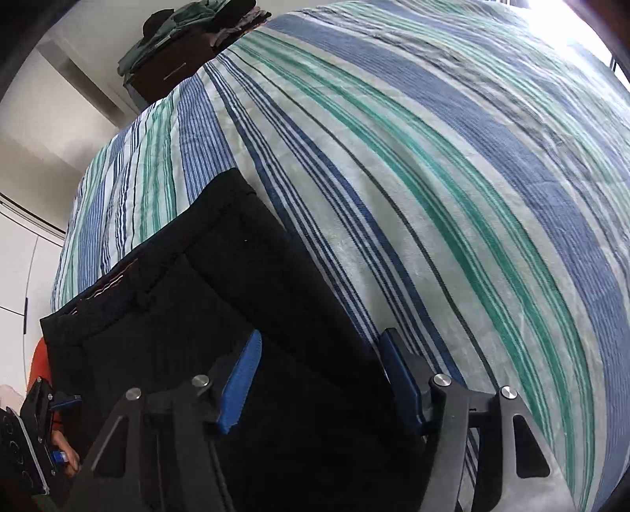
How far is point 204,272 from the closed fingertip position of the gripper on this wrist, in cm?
7.6

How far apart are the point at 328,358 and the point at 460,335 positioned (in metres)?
0.059

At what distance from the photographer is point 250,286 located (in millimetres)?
120

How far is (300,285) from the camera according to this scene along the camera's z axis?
0.114 meters

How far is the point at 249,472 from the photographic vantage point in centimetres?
8.9

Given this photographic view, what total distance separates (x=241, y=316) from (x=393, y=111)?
16.4 centimetres

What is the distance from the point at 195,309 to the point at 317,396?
0.267 feet

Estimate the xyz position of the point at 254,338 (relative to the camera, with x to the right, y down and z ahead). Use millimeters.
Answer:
(-28, 29, 102)

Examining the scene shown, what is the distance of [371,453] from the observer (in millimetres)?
82

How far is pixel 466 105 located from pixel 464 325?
160 mm

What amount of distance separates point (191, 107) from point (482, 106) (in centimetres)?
31.9

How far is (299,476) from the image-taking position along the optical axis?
85 mm

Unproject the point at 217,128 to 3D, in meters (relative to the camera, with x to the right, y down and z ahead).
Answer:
(-0.097, -0.137, 0.189)

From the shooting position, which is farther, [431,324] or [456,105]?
[456,105]

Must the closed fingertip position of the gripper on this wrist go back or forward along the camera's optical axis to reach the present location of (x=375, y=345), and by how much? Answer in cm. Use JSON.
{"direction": "back", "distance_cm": 3.1}

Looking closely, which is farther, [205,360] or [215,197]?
[215,197]

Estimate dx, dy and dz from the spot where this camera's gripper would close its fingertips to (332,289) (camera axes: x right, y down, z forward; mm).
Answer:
(5, -28, -17)

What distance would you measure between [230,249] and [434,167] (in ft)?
0.408

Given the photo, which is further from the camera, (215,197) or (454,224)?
(215,197)

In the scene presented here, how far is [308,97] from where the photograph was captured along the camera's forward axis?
16.5cm

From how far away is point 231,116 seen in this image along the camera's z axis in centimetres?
18.9

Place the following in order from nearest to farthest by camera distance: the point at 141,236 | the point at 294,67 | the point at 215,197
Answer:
the point at 215,197
the point at 141,236
the point at 294,67

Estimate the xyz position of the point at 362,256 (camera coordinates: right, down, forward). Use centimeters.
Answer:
(2.1, -0.7, 11.3)

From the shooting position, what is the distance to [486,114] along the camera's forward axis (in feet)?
0.392

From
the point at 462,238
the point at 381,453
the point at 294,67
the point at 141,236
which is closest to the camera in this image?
the point at 381,453

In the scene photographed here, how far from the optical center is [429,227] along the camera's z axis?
0.354 ft

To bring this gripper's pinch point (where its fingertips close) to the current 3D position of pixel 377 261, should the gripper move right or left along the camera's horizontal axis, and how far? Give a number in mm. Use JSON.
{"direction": "right", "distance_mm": 26}
